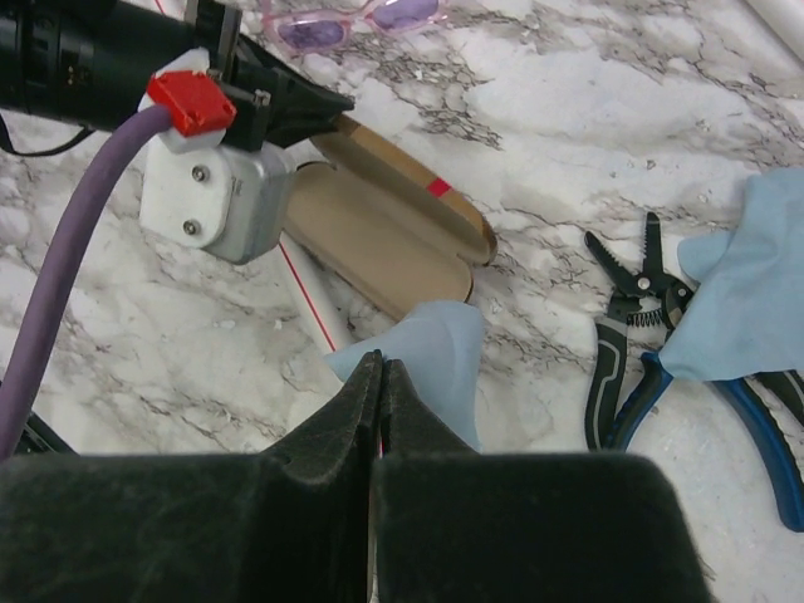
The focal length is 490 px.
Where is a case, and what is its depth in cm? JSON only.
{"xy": [369, 212], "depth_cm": 35.1}
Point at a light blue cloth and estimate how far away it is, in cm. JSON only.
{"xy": [741, 329], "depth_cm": 29.1}
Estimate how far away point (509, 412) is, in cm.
32.9
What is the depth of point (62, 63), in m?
0.190
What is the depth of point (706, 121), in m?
0.336
